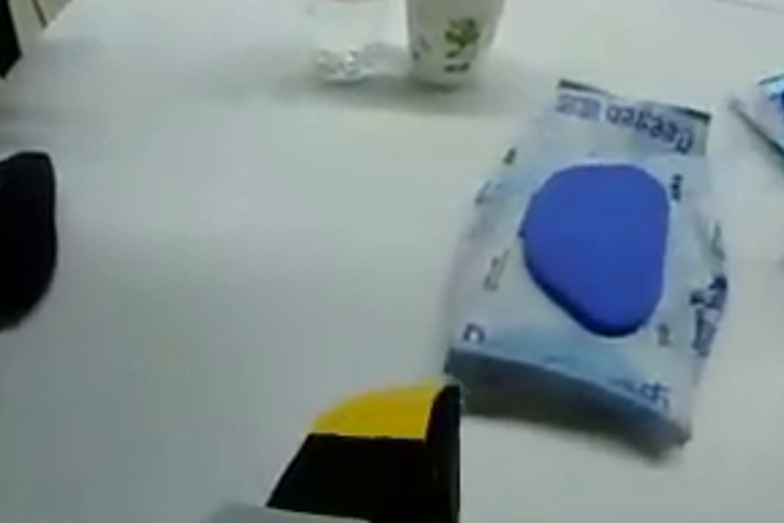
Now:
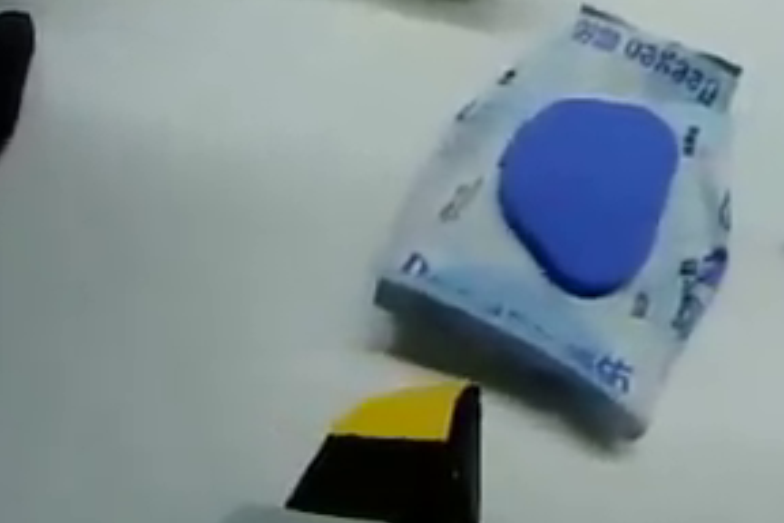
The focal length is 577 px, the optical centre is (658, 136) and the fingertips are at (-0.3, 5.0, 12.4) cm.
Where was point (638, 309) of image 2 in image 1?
[662, 338]
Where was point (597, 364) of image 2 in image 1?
[639, 389]
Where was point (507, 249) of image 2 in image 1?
[543, 306]
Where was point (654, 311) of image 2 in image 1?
[676, 338]
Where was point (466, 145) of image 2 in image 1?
[490, 224]
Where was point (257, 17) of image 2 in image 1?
[261, 130]
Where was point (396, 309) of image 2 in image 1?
[462, 373]
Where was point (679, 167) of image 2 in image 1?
[671, 212]
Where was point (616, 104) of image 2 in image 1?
[607, 166]
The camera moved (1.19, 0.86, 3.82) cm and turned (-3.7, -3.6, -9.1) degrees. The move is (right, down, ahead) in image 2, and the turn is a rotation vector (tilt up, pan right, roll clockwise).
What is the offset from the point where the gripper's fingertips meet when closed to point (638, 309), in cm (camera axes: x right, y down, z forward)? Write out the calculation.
In image 1: (662, 338)
Lens distortion: small
Corrected for the turn = (662, 338) rotated by (3.7, 3.6, 9.1) degrees = (669, 298)
Disparity in x = 669 − 638 = 31 px
Pixels from centre = 669 − 658 = 11 px
Depth = (focal length × move right − pixels from centre × move ahead) ÷ disparity = (577 × 1.19 − 11 × 3.82) ÷ 31 = (686.63 − 42.02) ÷ 31 = 644.61 ÷ 31 = 20.8 cm
Right of the camera ≈ -0.7 cm
Down from the camera ≈ 6.4 cm
Offset = (right, down, depth) − fingertips = (-0.7, 6.4, 20.8) − (-0.3, 5.0, 12.4) = (-0.4, 1.4, 8.4) cm
Would the fingertips close on that exact spot? no
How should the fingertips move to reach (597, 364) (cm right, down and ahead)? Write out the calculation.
In image 1: (639, 389)
Lens distortion: large, but it has little effect on this depth
Corrected for the turn = (639, 389) rotated by (3.7, 3.6, 9.1) degrees = (639, 342)
Disparity in x = 639 − 597 = 42 px
Pixels from centre = 639 − 658 = -19 px
Depth = (focal length × move right − pixels from centre × move ahead) ÷ disparity = (577 × 1.19 − (-19) × 3.82) ÷ 42 = (686.63 − (-72.58)) ÷ 42 = 759.21 ÷ 42 = 18.1 cm
Right of the camera ≈ -2.0 cm
Down from the camera ≈ 7.6 cm
Offset = (right, down, depth) − fingertips = (-2.0, 7.6, 18.1) − (-0.3, 5.0, 12.4) = (-1.7, 2.6, 5.7) cm
Would the fingertips close on that exact spot? no
